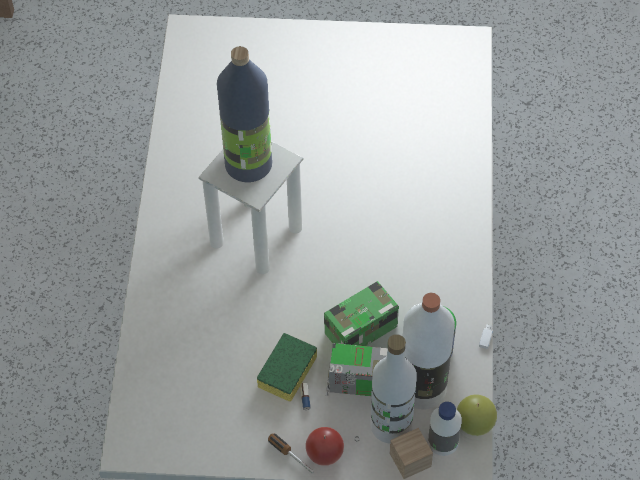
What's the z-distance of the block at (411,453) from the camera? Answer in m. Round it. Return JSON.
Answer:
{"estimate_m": 2.7}
